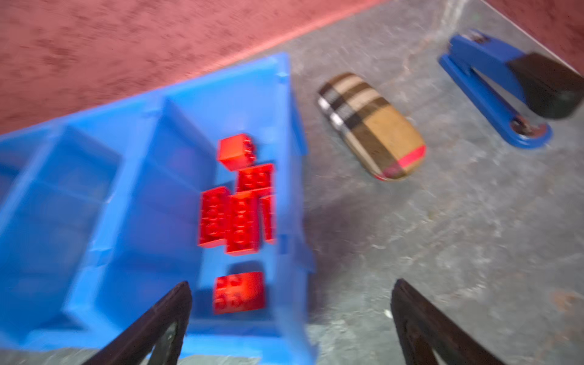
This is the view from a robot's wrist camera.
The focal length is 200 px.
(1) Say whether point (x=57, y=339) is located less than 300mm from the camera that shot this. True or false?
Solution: True.
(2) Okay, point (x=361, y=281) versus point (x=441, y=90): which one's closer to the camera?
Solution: point (x=361, y=281)
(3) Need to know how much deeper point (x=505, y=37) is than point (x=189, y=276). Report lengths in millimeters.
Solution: 47
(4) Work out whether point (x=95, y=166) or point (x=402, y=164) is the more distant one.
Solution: point (x=95, y=166)
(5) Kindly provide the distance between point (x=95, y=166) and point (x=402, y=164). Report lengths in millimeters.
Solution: 403
